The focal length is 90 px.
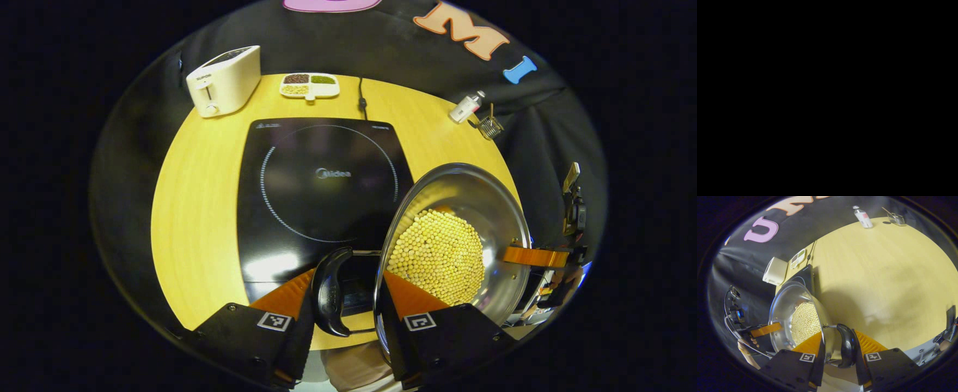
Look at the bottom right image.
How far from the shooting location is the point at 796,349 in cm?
8.2

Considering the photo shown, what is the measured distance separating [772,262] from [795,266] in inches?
8.62

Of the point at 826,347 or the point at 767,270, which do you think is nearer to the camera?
the point at 826,347

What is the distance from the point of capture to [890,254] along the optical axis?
0.22 m

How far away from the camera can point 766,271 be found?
20.73 inches

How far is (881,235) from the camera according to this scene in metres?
0.26

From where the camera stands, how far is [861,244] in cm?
31.1

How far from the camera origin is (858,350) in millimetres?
77

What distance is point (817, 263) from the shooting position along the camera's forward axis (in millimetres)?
440

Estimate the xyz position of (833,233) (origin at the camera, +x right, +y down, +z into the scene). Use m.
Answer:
(0.026, -0.471, 0.465)

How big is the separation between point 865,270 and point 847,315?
17.9cm

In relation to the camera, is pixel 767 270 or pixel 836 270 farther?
pixel 767 270

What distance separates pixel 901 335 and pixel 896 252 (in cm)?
31.4

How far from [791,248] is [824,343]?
76.7 centimetres

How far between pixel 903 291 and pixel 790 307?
352 millimetres

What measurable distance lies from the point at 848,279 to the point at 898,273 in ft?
0.56

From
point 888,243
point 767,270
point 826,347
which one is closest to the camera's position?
point 826,347

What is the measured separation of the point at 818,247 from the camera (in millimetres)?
497

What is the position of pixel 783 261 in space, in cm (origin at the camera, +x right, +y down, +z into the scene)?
(-39.7, -32.4, 65.0)

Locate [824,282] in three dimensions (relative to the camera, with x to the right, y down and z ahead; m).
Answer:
(-0.012, -0.055, 0.361)

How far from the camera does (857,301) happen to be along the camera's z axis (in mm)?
254

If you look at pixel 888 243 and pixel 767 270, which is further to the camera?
pixel 767 270

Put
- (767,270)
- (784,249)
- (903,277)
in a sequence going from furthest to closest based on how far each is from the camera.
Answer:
(784,249)
(767,270)
(903,277)
